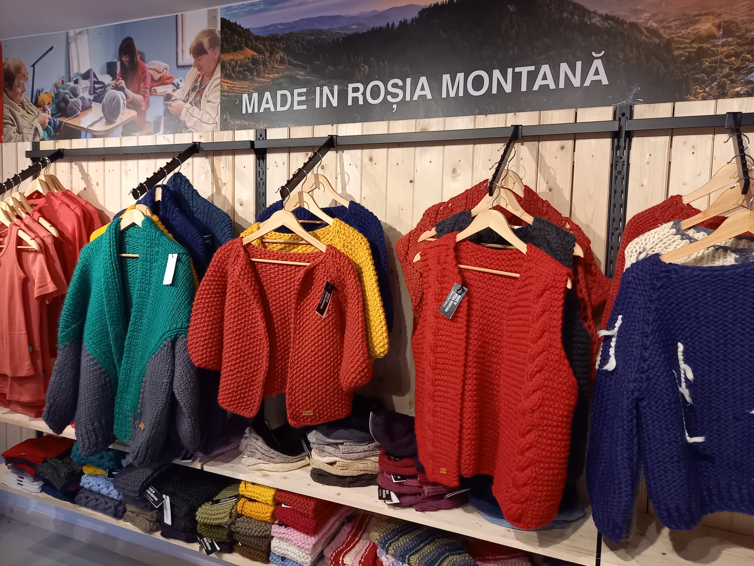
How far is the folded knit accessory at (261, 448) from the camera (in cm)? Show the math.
Edge pixels: (244, 433), (305, 457)
True span ≈ 22.1 cm
Apparent span = √((305 − 244)² + (457 − 433)²) = 66 px
Focal length ≈ 540 px
Distance from the camera = focal length × true span ÷ apparent span = 540 × 22.1 ÷ 66 = 180.8 cm
